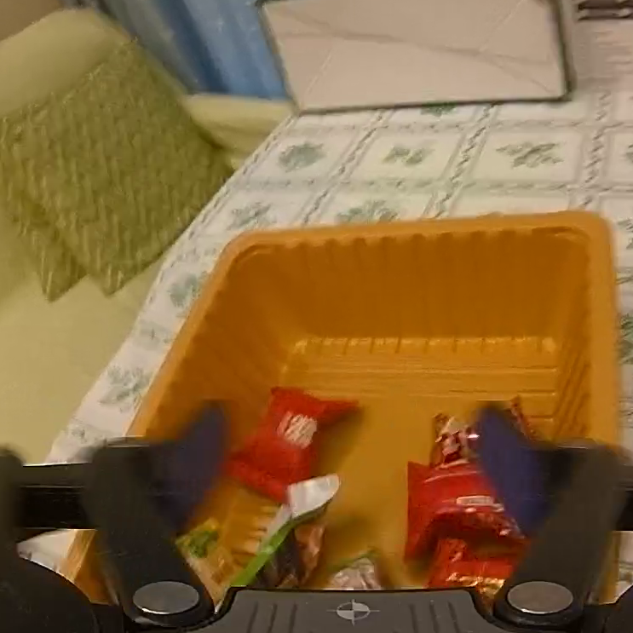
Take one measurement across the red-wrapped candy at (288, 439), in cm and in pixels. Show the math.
Real size ≈ 5.7 cm
Endpoints: (257, 491), (315, 396)
Size in the image = √((315 − 257)² + (491 − 396)²) = 111 px
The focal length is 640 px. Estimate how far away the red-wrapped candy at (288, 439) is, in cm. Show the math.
Depth = focal length × real size ÷ size in the image = 640 × 5.7 ÷ 111 = 32.9 cm
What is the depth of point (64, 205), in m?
1.10
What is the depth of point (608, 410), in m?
0.22
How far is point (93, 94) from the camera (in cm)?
113.9
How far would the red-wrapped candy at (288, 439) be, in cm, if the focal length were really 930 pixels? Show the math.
Depth = focal length × real size ÷ size in the image = 930 × 5.7 ÷ 111 = 47.8 cm
